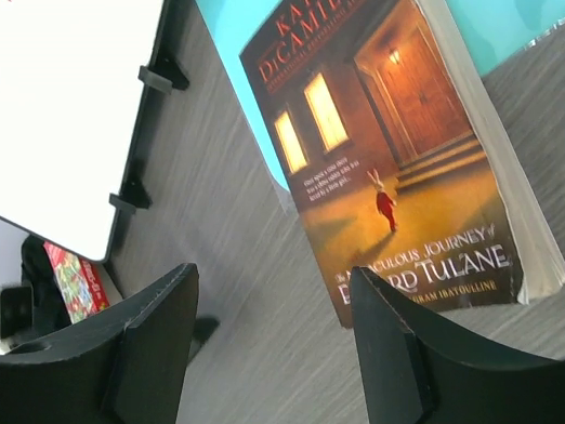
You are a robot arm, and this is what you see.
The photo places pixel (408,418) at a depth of 8.0 cm.
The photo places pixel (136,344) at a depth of 8.5 cm.
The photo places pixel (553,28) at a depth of 17.5 cm.
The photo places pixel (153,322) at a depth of 9.5 cm.
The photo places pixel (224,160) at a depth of 34.8 cm.
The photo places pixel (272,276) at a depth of 32.8 cm.
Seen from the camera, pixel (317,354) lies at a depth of 30.4 cm.
